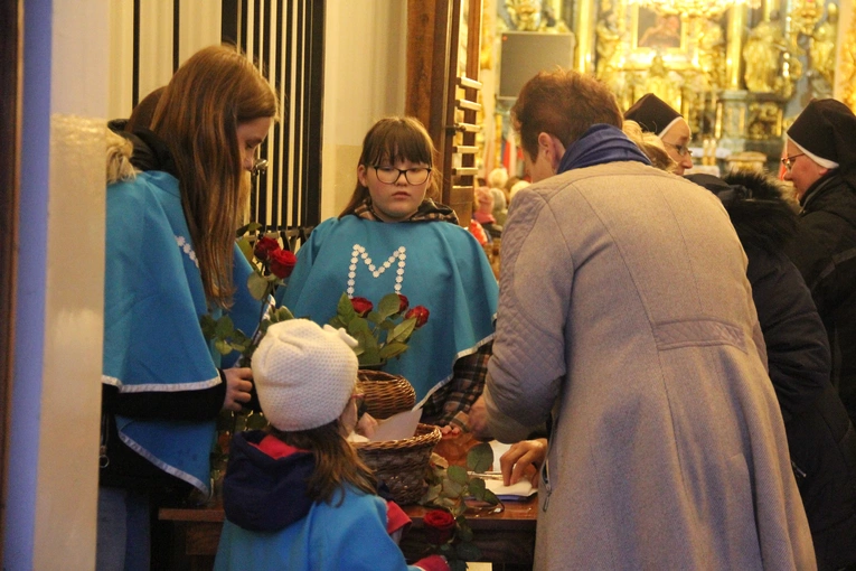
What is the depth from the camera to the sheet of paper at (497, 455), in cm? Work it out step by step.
Opposite edges: (496, 440), (496, 472)
Physical span across the view ≈ 7.7 cm
Span in the image = 472 - 440 = 32 px
Focal length ≈ 1110 px
Distance = focal length · physical span / span in the image = 1110 · 7.7 / 32 = 267.1 cm
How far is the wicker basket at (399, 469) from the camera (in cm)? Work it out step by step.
Opposite edges: (359, 457), (439, 429)
Physical span across the view ≈ 15.9 cm
Span in the image = √((439 - 359)² + (457 - 429)²) = 85 px
Distance = focal length · physical span / span in the image = 1110 · 15.9 / 85 = 207.6 cm
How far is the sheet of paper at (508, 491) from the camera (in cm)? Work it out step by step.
Opposite edges: (485, 486), (537, 489)
Physical span across the view ≈ 10.8 cm
Span in the image = √((537 - 485)² + (489 - 486)²) = 52 px
Distance = focal length · physical span / span in the image = 1110 · 10.8 / 52 = 230.5 cm
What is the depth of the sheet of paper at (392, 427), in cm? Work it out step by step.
Opposite edges: (369, 438), (418, 424)
Physical span across the view ≈ 9.7 cm
Span in the image = √((418 - 369)² + (438 - 424)²) = 51 px
Distance = focal length · physical span / span in the image = 1110 · 9.7 / 51 = 211.1 cm
